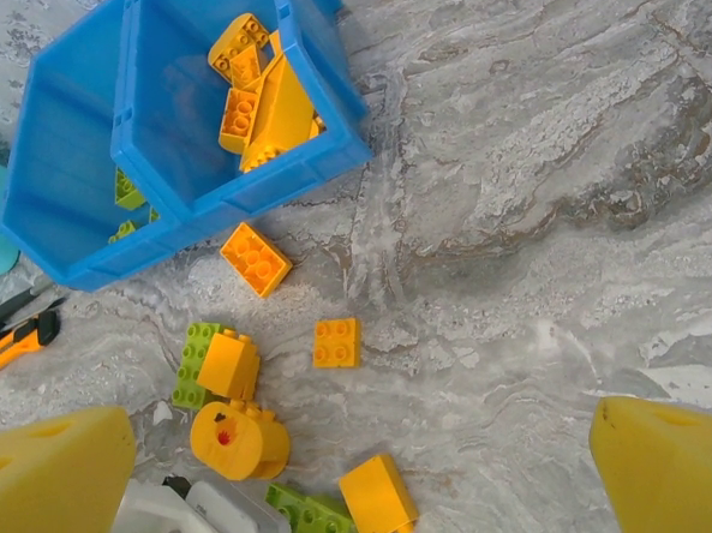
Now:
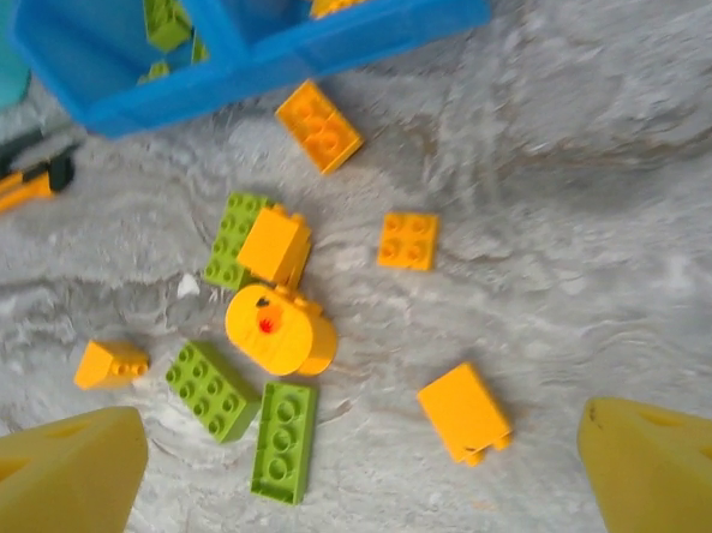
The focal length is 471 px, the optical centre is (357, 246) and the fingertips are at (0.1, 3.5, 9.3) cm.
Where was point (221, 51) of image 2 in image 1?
[168, 211]
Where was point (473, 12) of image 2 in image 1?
[356, 154]
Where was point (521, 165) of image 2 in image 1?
[417, 265]
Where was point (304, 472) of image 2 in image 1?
out of view
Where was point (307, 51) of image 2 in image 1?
[236, 201]
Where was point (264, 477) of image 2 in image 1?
out of view
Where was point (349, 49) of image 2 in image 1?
[269, 195]
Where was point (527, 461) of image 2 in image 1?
[457, 525]
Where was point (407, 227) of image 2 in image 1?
[332, 332]
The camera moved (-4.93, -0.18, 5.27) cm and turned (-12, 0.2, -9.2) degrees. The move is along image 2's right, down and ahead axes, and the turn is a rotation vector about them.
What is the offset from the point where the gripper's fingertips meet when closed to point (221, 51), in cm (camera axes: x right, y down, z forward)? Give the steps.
Match in image 1: (168, 211)
Lens distortion: small
With the camera's turn undone = (168, 211) rotated by (12, -0.2, 9.2) degrees = (174, 77)
Disparity in x = 174 - 221 = -47 px
Pixels from centre = 174 - 357 = -183 px
Depth = (focal length * move right - pixels from centre * move ahead) / disparity = (471 * (-4.93) - (-183) * 5.27) / (-47) = (-2322.03 - (-964.41)) / (-47) = -1357.62 / (-47) = 28.9 cm
Right of the camera = (x - centre x) * depth / focal length = (221 - 357) * 28.9 / 471 = -8.3 cm
Down from the camera = (y - centre y) * depth / focal length = (51 - 246) * 28.9 / 471 = -12.0 cm
From the fingertips = (right, down, depth) - fingertips = (-8.3, -12.0, 28.9) - (0.1, 3.5, 9.3) = (-8.4, -15.5, 19.6) cm
Is that point where the fingertips would close? no
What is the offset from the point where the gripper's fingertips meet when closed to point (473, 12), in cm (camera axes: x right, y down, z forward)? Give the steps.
Match in image 1: (356, 154)
Lens distortion: small
With the camera's turn undone = (356, 154) rotated by (12, -0.2, 9.2) degrees = (378, 47)
Disparity in x = 378 - 473 = -95 px
Pixels from centre = 378 - 357 = 21 px
Depth = (focal length * move right - pixels from centre * move ahead) / disparity = (471 * (-4.93) - 21 * 5.27) / (-95) = (-2322.03 - 110.67) / (-95) = -2432.7 / (-95) = 25.6 cm
Right of the camera: about 6.4 cm
Down from the camera: about -12.9 cm
From the fingertips = (right, down, depth) - fingertips = (6.4, -12.9, 25.6) - (0.1, 3.5, 9.3) = (6.3, -16.4, 16.3) cm
Is that point where the fingertips would close? no
